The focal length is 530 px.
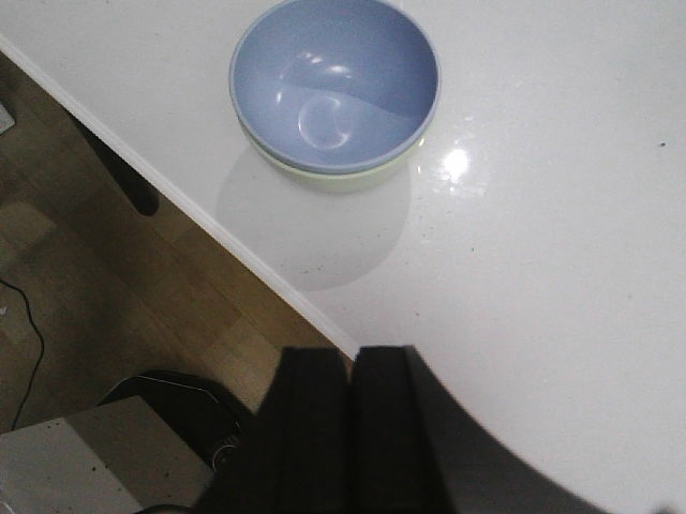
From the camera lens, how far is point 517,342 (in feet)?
1.111

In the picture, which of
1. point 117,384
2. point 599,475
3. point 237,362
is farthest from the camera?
point 237,362

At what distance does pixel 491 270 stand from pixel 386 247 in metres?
0.072

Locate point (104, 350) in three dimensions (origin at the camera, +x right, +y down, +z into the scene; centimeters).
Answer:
(-50.2, 22.7, 113.7)

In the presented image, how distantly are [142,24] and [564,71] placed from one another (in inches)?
13.90

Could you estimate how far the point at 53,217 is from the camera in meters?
1.260

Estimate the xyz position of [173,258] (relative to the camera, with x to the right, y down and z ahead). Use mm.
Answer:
(-380, 32, 1210)

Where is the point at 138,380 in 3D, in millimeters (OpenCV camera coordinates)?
(-381, 259, 1009)

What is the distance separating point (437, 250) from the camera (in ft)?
1.198

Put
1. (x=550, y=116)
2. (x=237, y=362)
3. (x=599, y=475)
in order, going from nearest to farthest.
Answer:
(x=599, y=475) < (x=550, y=116) < (x=237, y=362)

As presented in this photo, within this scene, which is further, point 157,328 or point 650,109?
point 157,328

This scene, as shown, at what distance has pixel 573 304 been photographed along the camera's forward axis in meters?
0.347

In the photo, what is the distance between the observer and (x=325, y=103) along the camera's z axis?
39.8 cm

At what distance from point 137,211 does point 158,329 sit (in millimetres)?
297

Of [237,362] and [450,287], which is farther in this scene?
[237,362]

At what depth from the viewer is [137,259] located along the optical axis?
1213 millimetres

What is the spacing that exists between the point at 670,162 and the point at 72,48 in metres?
0.480

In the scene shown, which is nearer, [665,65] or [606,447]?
[606,447]

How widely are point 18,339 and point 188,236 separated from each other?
416 millimetres

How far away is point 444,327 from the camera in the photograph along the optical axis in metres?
0.344

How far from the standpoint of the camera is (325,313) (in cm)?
34.9

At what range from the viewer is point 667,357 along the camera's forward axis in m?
0.332

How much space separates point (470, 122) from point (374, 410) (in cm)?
35.2
